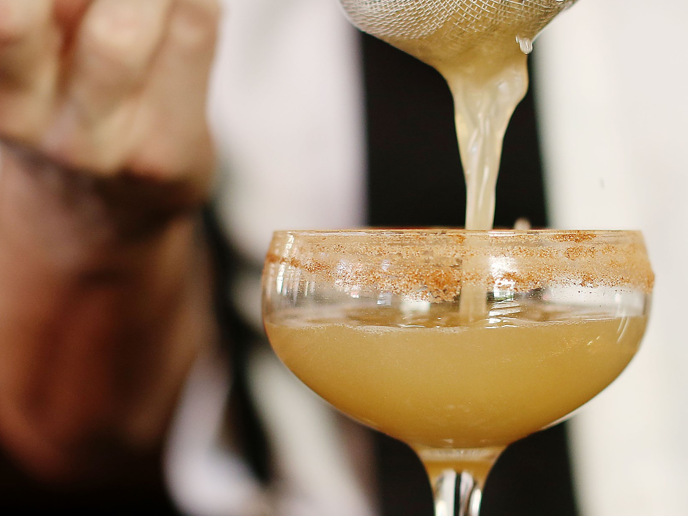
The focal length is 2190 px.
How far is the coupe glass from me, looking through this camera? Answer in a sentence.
That's 0.561 m.
